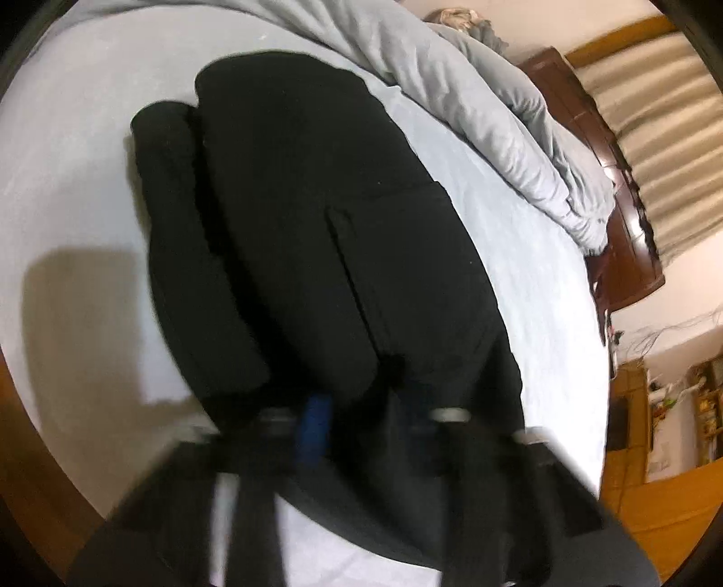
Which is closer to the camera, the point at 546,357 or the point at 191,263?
the point at 191,263

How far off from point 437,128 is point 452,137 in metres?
0.052

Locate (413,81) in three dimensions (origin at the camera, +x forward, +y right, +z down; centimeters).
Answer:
(28.6, 6.4, -29.1)

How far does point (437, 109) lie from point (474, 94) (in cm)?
6.8

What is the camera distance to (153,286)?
12.3 cm

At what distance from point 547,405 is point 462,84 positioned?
532 millimetres

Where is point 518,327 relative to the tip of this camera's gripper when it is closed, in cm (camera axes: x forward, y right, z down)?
(22.8, 22.2, 0.8)

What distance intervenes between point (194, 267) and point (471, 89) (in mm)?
430

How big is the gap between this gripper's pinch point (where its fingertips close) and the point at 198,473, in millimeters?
91

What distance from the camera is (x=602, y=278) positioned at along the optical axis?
44.81 inches

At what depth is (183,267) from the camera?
13.1 centimetres

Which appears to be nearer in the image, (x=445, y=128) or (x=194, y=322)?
(x=194, y=322)

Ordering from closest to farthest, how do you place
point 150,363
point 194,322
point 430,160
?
point 150,363 → point 194,322 → point 430,160

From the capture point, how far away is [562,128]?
77.5 cm

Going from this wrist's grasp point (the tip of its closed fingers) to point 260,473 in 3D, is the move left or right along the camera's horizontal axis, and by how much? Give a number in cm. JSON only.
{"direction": "left", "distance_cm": 2.7}

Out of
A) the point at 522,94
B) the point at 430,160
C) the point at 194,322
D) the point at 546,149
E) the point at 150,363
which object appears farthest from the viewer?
the point at 546,149

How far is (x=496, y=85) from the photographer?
22.56 inches

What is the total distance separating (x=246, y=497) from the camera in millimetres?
48

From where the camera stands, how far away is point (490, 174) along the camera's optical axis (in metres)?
0.494

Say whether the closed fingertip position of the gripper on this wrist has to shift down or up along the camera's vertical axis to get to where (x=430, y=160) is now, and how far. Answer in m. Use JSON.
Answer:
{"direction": "up", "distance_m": 0.209}

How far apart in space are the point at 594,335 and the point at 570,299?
41.5 cm

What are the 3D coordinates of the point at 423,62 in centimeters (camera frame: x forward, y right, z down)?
(26.0, 7.6, -30.9)

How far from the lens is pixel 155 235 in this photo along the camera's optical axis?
12.9 centimetres

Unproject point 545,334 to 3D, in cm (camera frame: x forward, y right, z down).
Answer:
(44.4, 34.2, 6.9)

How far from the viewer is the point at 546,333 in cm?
44.7

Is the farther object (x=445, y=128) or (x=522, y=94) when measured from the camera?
(x=522, y=94)

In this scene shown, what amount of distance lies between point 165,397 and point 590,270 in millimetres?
1622
